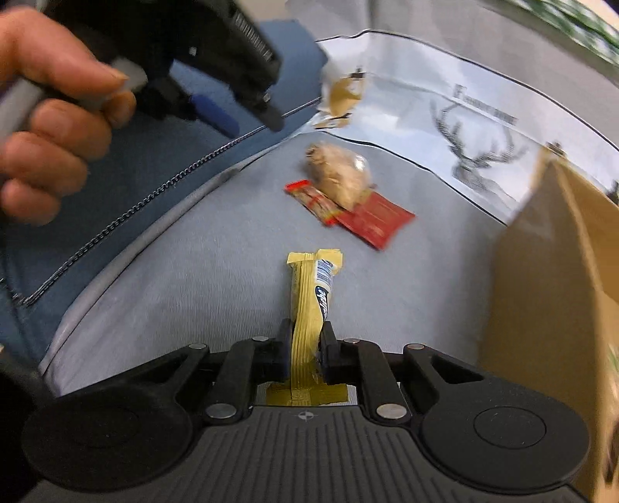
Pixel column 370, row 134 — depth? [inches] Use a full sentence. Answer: Along the camera's viewing axis, pixel column 370, row 134 is 15.5 in out.
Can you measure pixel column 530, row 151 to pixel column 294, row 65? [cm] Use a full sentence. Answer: The distance separating pixel column 530, row 151 and pixel column 294, row 65 is roughly 42.5 cm.
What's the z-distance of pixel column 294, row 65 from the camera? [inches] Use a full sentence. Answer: From the viewpoint of this photo, pixel column 294, row 65 is 13.1 in away.
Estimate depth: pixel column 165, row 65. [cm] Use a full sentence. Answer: The z-distance from the camera to pixel column 165, row 65 is 12.7 cm.
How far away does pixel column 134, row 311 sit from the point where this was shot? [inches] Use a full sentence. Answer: Pixel column 134, row 311 has a depth from the camera of 7.9 in.
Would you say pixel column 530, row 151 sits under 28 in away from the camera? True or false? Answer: True
